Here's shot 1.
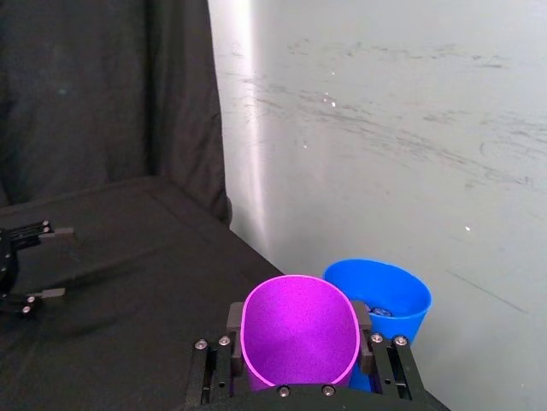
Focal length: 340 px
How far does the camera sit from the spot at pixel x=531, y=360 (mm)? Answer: The spot at pixel x=531, y=360 has a depth from the camera of 499 mm.
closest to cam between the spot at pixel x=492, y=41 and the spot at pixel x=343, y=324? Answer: Of the spot at pixel x=343, y=324 and the spot at pixel x=492, y=41, the one nearer the lens is the spot at pixel x=343, y=324.
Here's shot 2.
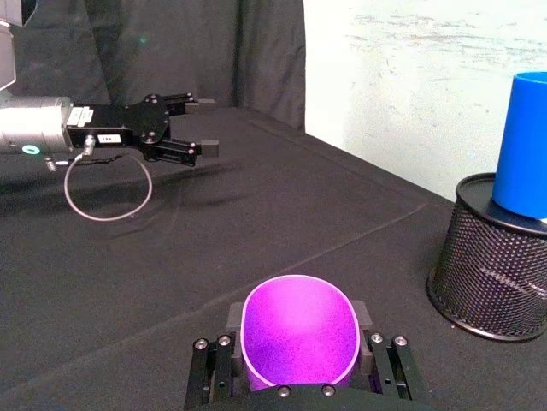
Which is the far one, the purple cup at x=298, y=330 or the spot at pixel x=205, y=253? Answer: Of the purple cup at x=298, y=330 and the spot at pixel x=205, y=253, the more remote from the camera is the spot at pixel x=205, y=253.
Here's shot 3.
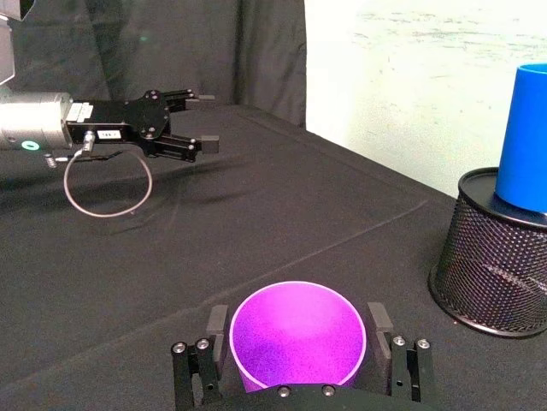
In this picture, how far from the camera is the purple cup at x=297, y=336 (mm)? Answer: The distance between the lens and the purple cup at x=297, y=336 is 175 mm.
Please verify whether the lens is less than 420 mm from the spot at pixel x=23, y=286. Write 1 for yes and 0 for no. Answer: 1
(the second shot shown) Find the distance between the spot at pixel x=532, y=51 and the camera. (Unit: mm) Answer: Relative to the camera, the spot at pixel x=532, y=51 sits at a depth of 533 mm.
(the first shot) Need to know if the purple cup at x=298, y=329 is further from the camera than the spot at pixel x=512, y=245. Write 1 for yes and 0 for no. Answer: 0
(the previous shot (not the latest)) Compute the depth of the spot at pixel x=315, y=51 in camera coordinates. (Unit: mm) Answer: Measured from the camera, the spot at pixel x=315, y=51 is 1016 mm away.
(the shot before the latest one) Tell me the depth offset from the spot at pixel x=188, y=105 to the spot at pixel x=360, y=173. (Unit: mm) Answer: Behind the spot at pixel x=188, y=105, at a greater camera distance, sits the spot at pixel x=360, y=173, by 108 mm.
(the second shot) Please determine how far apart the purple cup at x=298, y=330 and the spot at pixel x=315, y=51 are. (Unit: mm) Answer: Measured point to point, the purple cup at x=298, y=330 and the spot at pixel x=315, y=51 are 1003 mm apart.
